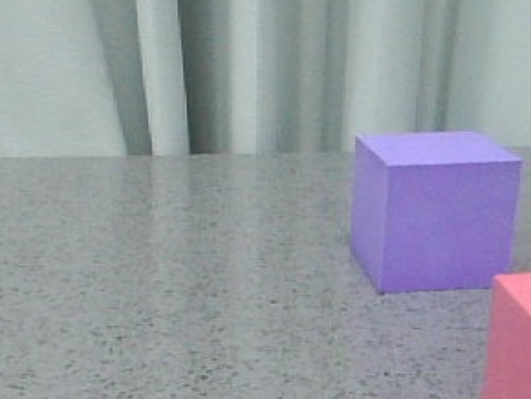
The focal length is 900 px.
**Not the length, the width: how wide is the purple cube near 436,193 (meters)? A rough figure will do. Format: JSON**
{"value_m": 0.08}

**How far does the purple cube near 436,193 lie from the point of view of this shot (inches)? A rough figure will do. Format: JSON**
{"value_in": 15}

